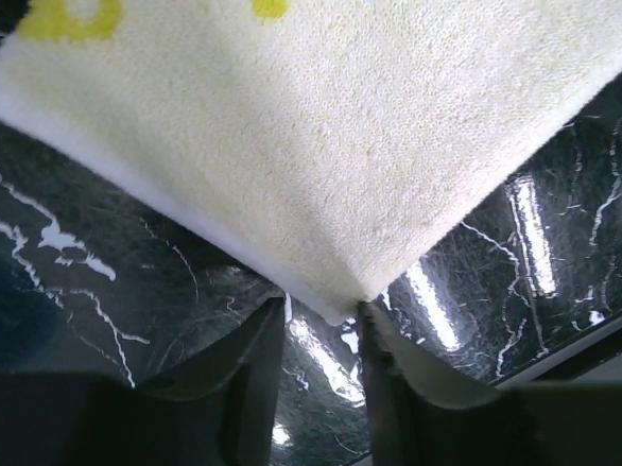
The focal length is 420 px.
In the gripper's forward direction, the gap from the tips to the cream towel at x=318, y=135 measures 0.017 m.
